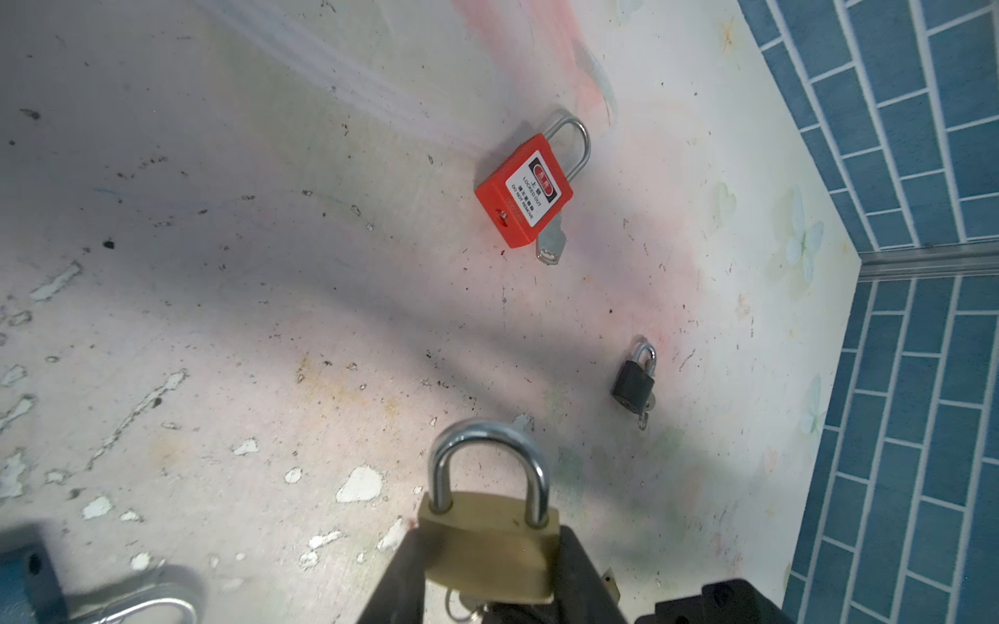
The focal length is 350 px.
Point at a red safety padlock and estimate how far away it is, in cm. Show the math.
Location: (525, 193)
Edge pixels: (514, 152), (565, 204)
Apparent size = √((565 − 514)² + (204 − 152)²) = 73 px
Physical size ≈ 4.1 cm
Distance = focal length × physical size ÷ apparent size = 350 × 4.1 ÷ 73 = 19.7 cm
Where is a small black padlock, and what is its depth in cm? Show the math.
Location: (632, 386)
Edge pixels: (628, 409), (653, 347)
Apparent size = √((653 − 628)² + (409 − 347)²) = 67 px
Physical size ≈ 5.4 cm
Distance = focal length × physical size ÷ apparent size = 350 × 5.4 ÷ 67 = 28.2 cm
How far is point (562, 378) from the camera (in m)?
0.243
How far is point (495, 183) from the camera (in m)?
0.184
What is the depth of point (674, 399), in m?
0.313
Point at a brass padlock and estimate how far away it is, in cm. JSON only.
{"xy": [490, 538], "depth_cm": 8.2}
